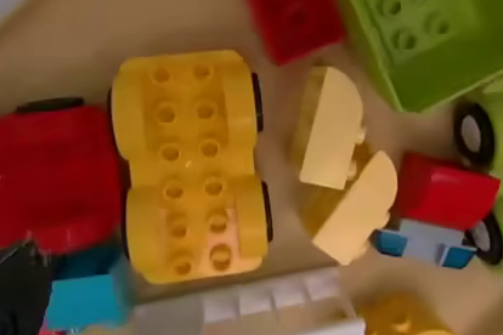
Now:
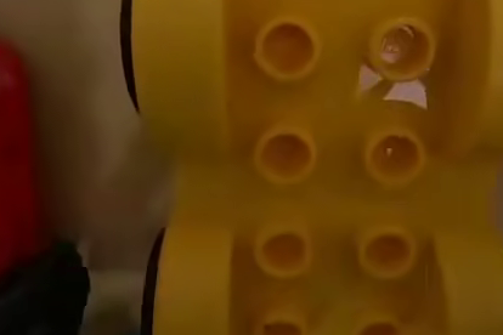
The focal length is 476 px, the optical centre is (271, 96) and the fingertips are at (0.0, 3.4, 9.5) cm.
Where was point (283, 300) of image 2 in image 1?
[176, 215]
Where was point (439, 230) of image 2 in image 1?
[230, 176]
